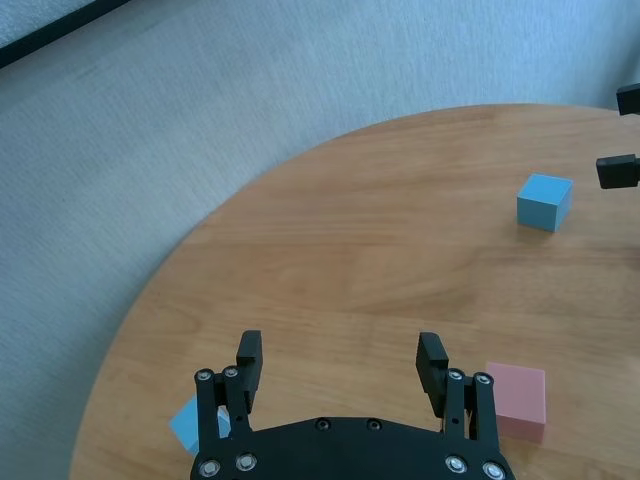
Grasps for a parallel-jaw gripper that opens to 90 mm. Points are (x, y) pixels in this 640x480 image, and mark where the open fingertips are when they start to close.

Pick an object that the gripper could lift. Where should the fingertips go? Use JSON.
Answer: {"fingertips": [[511, 202], [579, 219]]}

